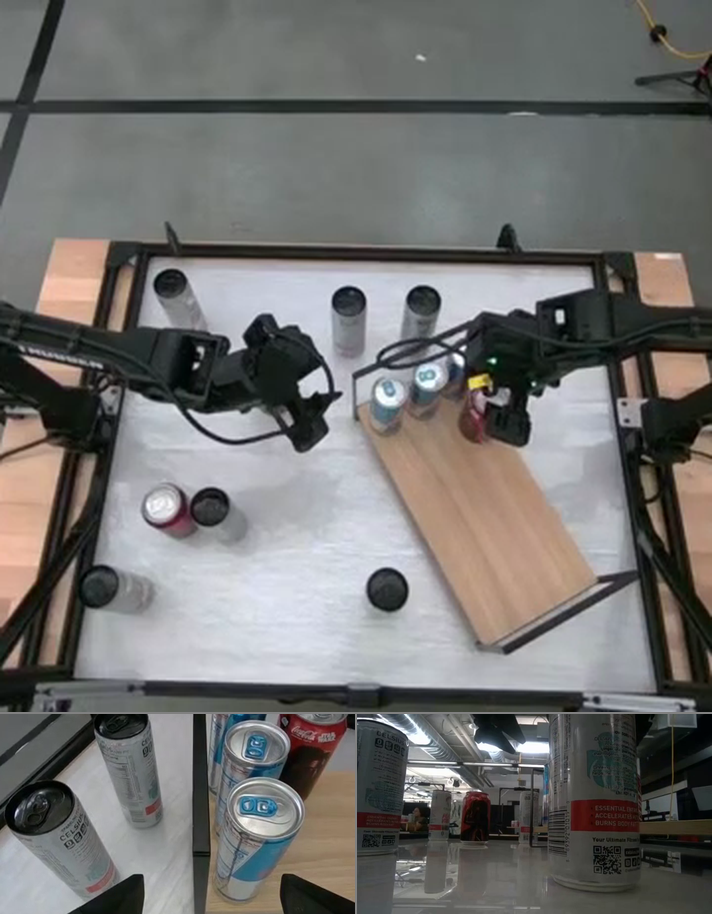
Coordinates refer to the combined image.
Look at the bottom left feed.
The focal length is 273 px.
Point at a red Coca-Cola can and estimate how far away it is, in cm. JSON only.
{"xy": [312, 736], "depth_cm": 24.7}
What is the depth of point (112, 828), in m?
0.39
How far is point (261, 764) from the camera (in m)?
0.20
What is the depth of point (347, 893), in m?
0.28
